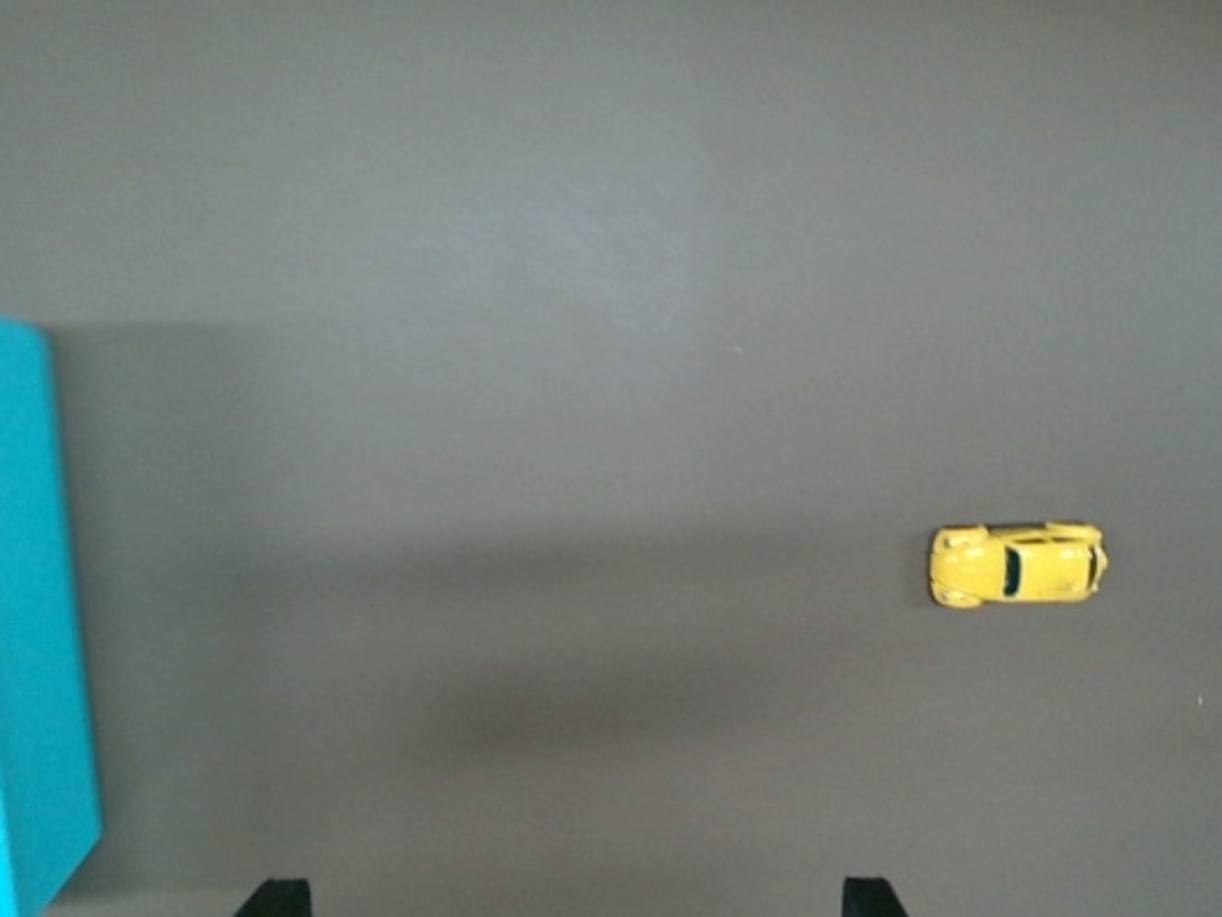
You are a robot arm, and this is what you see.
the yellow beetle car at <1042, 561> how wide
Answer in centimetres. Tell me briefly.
Roughly 4.4cm.

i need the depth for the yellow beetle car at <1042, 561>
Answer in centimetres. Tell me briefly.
Maybe 49.8cm.

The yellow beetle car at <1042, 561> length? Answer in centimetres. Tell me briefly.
10.2cm or so.

